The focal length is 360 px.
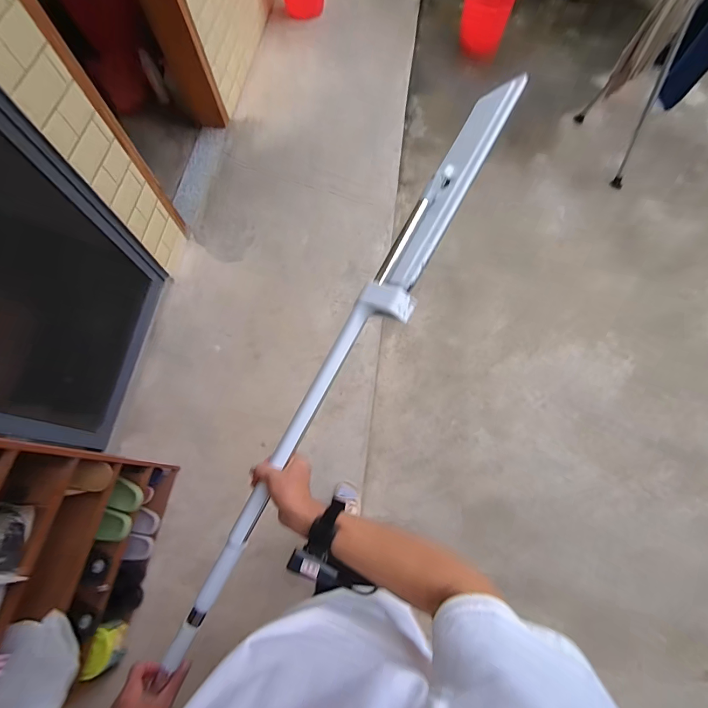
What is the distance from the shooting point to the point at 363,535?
477 millimetres

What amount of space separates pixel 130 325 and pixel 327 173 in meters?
1.408

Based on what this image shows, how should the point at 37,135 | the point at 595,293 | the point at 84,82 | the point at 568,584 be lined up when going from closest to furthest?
the point at 37,135
the point at 84,82
the point at 568,584
the point at 595,293

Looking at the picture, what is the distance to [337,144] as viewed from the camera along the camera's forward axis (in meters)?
2.249

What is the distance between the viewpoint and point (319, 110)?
229.5 centimetres

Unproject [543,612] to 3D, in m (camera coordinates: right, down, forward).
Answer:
(0.753, 1.027, 1.422)

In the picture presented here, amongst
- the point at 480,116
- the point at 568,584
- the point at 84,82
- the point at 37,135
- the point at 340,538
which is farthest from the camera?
the point at 568,584

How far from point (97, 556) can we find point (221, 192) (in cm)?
185.2

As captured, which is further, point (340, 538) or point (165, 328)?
point (165, 328)

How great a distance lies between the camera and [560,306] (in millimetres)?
1878

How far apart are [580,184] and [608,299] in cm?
83.0

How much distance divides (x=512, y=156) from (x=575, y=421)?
157.2cm

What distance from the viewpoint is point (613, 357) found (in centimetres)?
175.8

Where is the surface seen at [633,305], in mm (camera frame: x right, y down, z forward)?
(1377, -238, 1762)

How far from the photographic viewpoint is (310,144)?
88.65 inches

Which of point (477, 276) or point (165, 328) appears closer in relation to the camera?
point (165, 328)

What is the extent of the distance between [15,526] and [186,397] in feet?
2.766

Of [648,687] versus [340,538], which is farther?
[648,687]

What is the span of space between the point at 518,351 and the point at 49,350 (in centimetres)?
213.8

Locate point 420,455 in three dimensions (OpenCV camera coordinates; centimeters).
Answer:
(29.2, 44.9, 158.0)

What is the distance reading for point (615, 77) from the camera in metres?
1.877

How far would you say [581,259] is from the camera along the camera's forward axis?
1926 millimetres

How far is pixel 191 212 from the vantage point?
199.3cm
